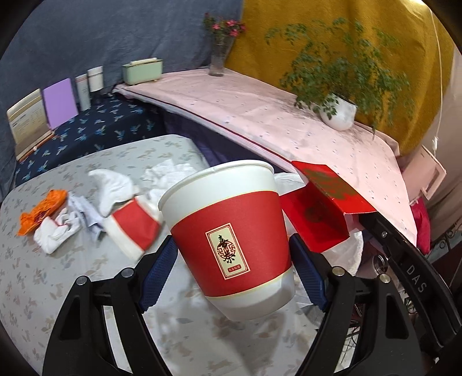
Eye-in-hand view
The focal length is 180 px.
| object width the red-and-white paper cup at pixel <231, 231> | 0.6 inches |
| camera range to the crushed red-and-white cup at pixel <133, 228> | 8.5 inches |
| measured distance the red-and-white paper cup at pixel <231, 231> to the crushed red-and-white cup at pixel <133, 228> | 7.5 inches |
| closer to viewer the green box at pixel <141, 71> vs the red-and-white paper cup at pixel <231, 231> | the red-and-white paper cup |
